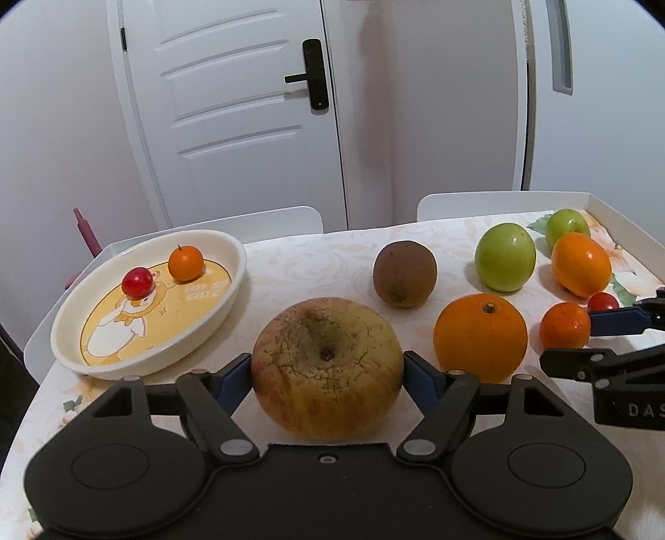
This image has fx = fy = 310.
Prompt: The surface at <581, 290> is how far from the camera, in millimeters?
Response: Its depth is about 193 mm.

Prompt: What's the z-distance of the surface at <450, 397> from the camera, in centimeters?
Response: Roughly 8.1 cm.

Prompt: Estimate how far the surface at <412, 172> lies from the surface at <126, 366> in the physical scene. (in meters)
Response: roughly 0.900 m

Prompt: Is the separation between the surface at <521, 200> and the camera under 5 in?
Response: No

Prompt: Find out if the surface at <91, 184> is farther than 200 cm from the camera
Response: No

